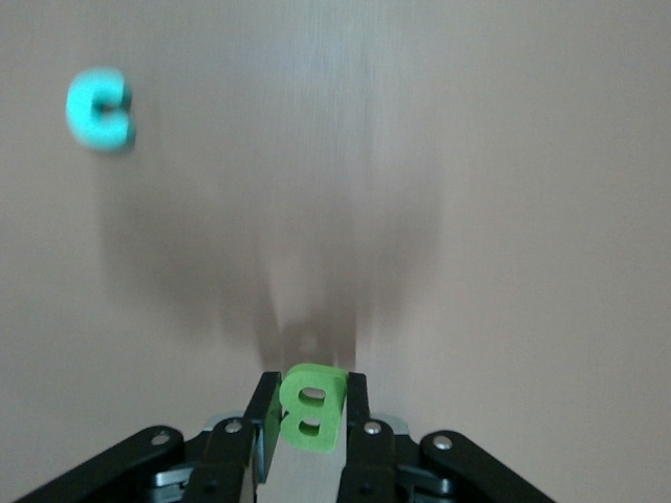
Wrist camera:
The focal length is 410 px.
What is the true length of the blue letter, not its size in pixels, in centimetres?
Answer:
3.1
